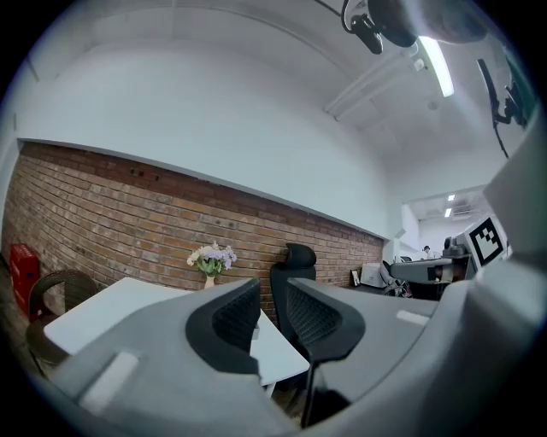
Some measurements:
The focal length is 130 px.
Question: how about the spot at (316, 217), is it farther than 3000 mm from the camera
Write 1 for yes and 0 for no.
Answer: 0

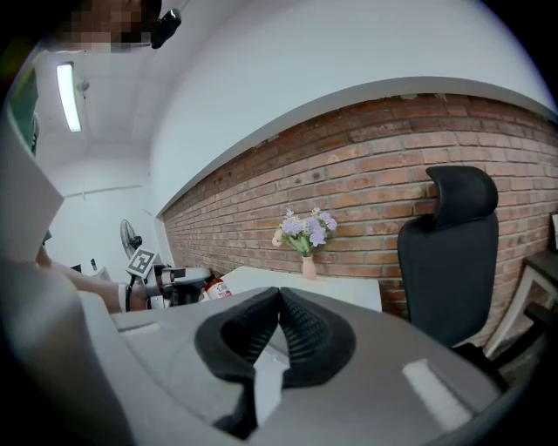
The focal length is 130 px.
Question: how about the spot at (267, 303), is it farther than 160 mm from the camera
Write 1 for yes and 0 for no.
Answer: 0

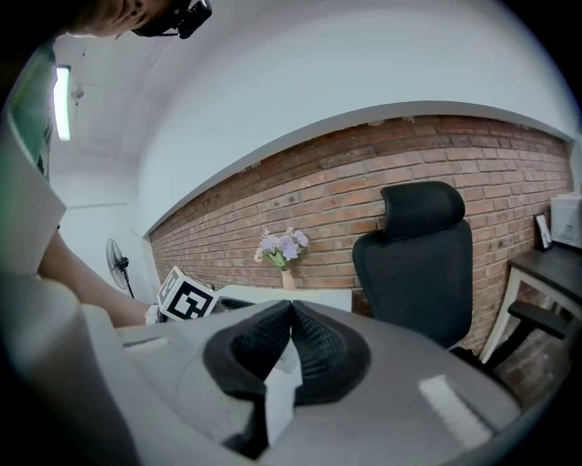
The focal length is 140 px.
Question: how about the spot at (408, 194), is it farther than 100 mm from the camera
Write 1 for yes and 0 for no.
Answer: 1

